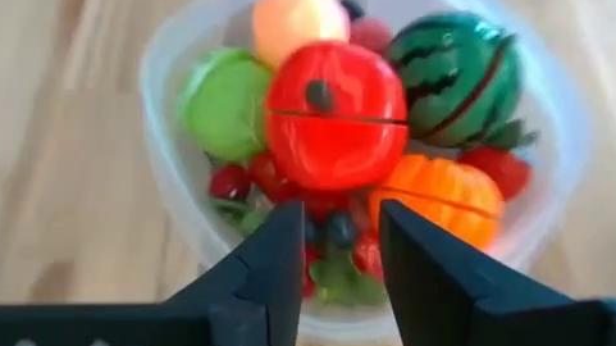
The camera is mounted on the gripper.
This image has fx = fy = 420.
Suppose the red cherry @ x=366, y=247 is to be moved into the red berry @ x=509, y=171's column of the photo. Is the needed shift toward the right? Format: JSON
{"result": "yes"}
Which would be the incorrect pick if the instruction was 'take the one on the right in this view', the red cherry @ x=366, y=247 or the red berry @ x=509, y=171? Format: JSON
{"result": "the red cherry"}
